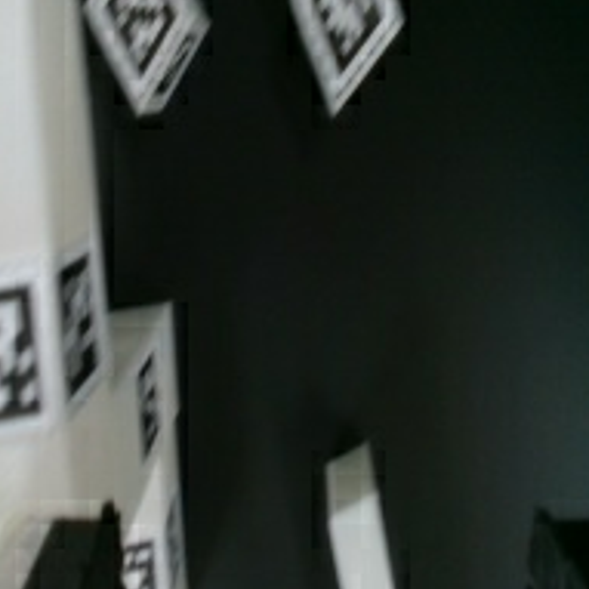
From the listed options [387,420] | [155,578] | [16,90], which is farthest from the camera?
[387,420]

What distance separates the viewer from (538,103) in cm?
21.4

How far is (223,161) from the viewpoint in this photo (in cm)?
21.8

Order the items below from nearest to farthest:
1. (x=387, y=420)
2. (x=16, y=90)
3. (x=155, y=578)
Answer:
(x=16, y=90), (x=155, y=578), (x=387, y=420)

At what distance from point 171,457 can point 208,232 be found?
0.202ft

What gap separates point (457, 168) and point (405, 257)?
0.03 metres

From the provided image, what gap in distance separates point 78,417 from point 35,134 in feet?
0.15

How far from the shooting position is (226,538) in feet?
0.79

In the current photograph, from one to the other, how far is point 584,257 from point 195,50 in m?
0.18

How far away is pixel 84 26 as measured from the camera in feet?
0.69

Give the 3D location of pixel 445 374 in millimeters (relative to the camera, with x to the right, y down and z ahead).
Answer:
(71, 21, 229)

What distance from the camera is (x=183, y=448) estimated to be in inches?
9.24

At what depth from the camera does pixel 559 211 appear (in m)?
0.22

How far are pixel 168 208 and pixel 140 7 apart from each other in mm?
54

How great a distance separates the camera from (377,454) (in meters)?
0.23

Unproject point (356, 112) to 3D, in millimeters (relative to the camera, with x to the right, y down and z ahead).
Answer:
(27, -45, 215)

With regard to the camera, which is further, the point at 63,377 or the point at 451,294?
the point at 451,294

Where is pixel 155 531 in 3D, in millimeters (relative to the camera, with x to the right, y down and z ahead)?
(-59, 57, 208)

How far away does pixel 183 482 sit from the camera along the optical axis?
0.777ft

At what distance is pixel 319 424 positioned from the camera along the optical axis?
0.23m

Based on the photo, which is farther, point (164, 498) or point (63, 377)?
point (164, 498)

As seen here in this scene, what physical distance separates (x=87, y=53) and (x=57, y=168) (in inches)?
3.74
